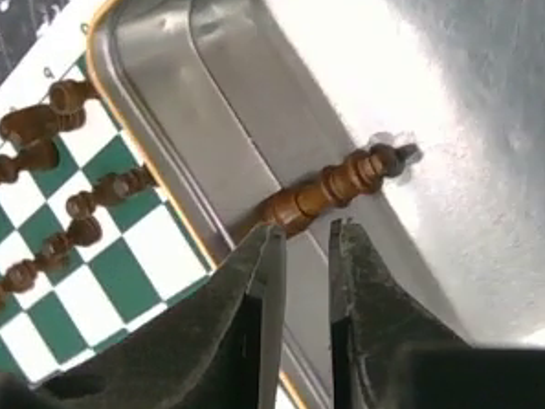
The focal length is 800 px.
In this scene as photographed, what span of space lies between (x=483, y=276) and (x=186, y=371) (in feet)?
0.690

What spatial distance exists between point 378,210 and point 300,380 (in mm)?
66

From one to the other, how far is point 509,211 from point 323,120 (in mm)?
74

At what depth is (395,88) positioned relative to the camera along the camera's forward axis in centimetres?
26.6

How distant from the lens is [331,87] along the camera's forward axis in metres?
0.281

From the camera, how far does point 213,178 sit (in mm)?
288

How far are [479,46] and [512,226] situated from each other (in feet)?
0.201

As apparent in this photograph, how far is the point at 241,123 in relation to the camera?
0.310m

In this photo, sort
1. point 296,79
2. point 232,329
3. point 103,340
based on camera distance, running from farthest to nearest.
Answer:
point 103,340
point 296,79
point 232,329

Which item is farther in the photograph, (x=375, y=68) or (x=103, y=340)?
(x=103, y=340)

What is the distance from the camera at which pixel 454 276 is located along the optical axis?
0.923ft

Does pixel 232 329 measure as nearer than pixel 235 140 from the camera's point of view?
Yes

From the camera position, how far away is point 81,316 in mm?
430

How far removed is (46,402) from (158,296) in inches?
13.65

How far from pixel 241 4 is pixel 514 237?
12.8cm

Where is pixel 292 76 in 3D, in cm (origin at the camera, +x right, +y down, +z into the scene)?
(0.8, -4.7, 28.9)

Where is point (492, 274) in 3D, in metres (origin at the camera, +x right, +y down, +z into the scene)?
(0.076, 0.024, 0.271)

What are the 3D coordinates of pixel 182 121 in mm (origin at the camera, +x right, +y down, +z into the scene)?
(-32, -30, 290)

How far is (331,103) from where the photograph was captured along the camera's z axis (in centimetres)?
28.4

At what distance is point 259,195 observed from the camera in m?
0.301

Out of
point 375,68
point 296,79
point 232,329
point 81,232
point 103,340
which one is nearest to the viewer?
point 232,329

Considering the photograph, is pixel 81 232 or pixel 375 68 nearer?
pixel 375 68

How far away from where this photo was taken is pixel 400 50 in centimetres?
26.0
